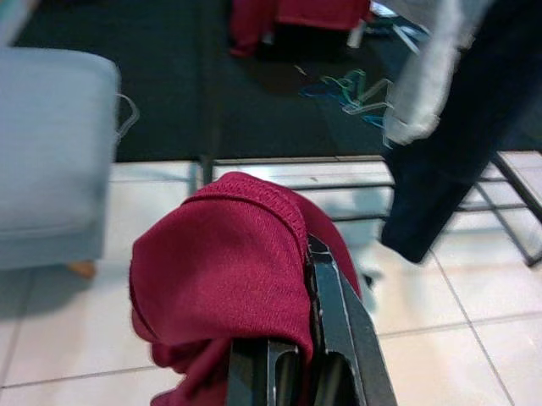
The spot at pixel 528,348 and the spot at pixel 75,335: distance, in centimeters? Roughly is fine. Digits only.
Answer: 110
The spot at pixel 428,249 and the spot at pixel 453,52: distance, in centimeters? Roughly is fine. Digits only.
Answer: 44
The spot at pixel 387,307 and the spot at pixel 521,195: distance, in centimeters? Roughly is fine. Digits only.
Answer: 56
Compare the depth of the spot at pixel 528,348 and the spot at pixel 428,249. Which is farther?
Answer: spot at pixel 528,348
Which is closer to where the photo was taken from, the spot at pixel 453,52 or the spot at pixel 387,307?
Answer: spot at pixel 453,52
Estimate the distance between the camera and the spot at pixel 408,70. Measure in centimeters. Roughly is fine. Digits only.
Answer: 41
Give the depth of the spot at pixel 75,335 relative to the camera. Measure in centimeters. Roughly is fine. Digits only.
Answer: 76
